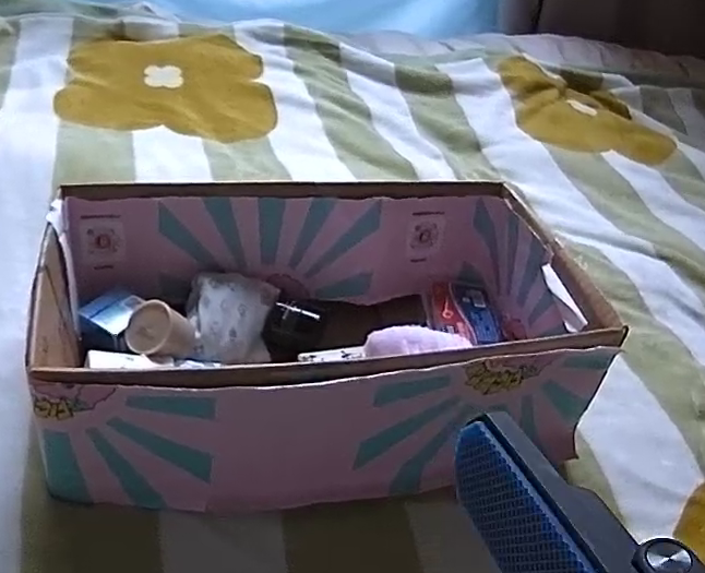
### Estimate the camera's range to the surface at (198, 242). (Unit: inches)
17.1 in

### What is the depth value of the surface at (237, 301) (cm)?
42.2 cm

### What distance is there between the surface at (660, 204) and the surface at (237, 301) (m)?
0.519 m

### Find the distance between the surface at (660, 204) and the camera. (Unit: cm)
70.2 cm

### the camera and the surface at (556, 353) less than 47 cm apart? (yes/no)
yes

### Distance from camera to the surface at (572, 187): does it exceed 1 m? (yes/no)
no

